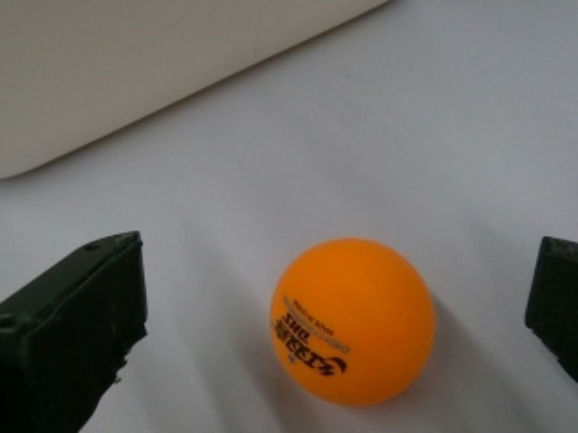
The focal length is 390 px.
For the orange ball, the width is 4cm.
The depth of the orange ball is 8cm.
